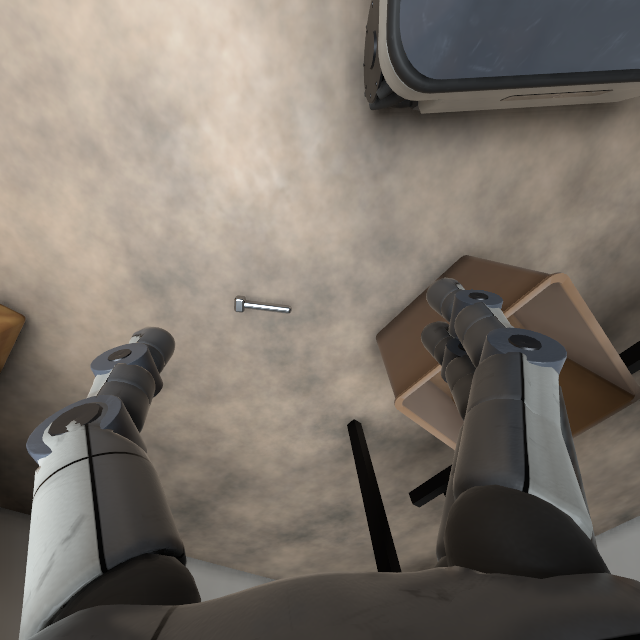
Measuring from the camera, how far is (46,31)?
0.367m

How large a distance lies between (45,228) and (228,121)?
386 mm

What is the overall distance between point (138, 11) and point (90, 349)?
60.7 centimetres

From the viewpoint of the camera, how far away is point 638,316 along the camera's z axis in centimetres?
67.5

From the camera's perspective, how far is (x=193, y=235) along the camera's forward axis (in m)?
0.503

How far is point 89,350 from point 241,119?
58.2 cm

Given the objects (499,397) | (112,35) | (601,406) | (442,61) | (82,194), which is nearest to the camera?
(499,397)

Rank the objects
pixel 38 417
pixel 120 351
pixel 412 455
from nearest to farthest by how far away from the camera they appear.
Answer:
pixel 120 351
pixel 38 417
pixel 412 455

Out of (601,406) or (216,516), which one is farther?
(216,516)

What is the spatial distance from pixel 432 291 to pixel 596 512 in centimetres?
174.9

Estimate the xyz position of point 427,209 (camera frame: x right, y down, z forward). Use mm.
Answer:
(210, -216, 515)

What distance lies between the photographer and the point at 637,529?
45.98 inches

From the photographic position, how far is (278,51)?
396mm

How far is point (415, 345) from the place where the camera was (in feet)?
1.619

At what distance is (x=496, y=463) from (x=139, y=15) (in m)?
0.621

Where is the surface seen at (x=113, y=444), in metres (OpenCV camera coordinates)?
(-0.050, 0.030, 0.063)

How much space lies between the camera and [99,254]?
505mm

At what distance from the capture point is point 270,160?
458 mm

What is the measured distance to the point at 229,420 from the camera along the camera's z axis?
72.6 centimetres

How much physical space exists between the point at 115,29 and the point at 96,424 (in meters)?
0.581

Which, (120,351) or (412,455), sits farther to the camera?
(412,455)

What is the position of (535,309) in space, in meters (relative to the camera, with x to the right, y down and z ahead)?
(0.412, -0.020, 0.503)

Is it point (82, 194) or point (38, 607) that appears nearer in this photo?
point (38, 607)
